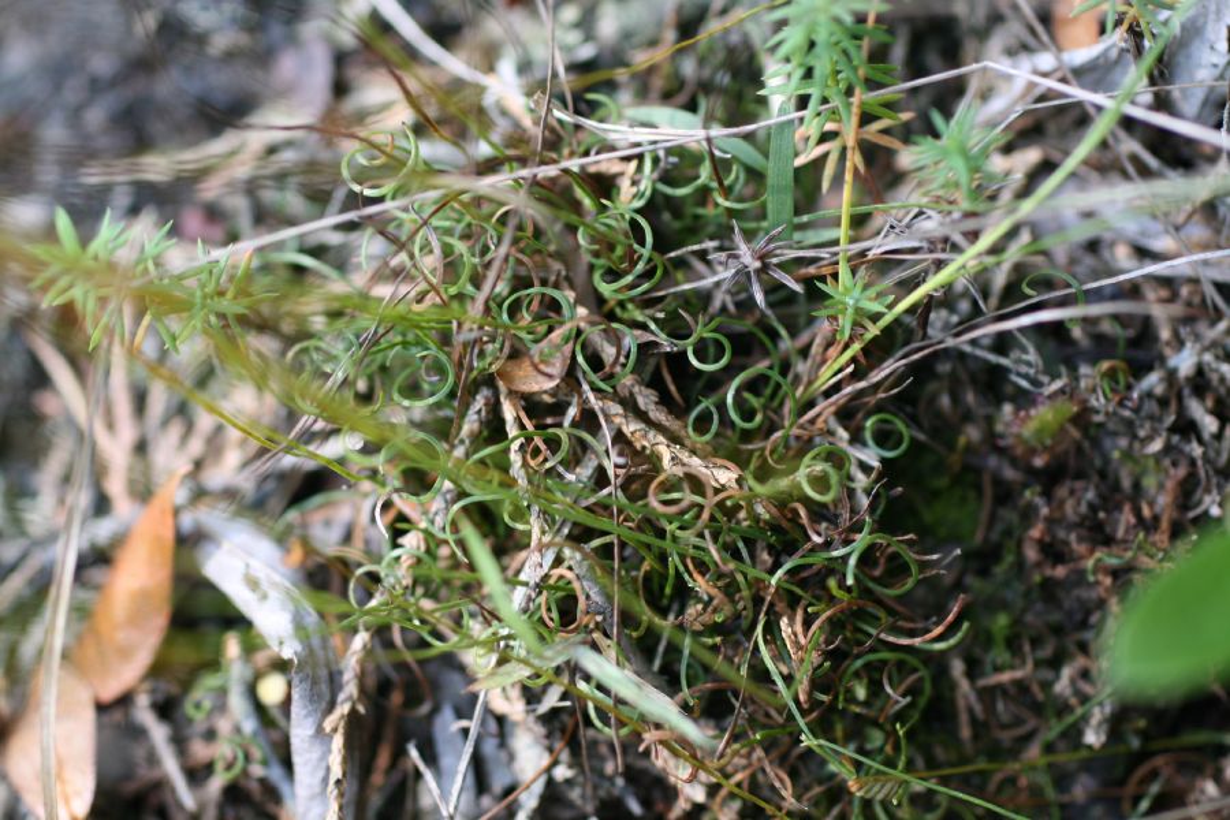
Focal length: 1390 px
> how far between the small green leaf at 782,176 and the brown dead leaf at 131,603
8 cm.
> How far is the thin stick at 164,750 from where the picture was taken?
14 cm.
